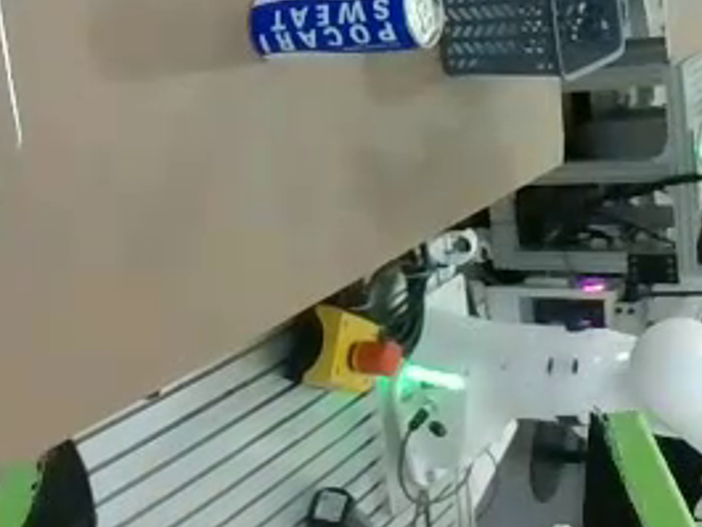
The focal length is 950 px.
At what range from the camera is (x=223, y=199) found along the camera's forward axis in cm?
66.0

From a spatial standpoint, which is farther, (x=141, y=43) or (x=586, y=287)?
(x=586, y=287)

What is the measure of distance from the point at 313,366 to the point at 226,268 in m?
0.307

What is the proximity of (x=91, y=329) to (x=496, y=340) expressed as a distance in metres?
0.643

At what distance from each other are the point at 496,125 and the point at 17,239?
26.06 inches

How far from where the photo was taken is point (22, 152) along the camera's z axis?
509 mm

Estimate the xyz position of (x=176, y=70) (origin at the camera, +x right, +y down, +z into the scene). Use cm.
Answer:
(-11.5, -12.6, 61.1)

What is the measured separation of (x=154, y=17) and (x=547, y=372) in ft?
2.126

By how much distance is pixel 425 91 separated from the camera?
2.972 feet

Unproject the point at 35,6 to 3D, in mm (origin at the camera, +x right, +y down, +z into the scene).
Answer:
(-178, -144, 507)

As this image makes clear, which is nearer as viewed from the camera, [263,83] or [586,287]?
[263,83]

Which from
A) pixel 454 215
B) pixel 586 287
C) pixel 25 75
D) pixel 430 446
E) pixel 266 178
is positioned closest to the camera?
pixel 25 75

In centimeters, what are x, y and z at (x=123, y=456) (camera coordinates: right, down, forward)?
(-19.0, 16.5, 77.9)

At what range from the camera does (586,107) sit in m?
3.137

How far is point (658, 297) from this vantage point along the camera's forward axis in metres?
3.014

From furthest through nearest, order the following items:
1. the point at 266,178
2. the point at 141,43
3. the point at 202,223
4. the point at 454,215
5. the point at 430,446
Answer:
the point at 430,446 > the point at 454,215 > the point at 266,178 > the point at 202,223 > the point at 141,43

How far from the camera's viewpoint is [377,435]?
1.120 metres

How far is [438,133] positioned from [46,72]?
1.599 ft

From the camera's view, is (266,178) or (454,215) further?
(454,215)

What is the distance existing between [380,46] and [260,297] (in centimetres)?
20.4

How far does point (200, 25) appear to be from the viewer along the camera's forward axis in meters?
0.628

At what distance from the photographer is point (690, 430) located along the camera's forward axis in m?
0.938

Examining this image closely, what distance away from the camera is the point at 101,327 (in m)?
0.568
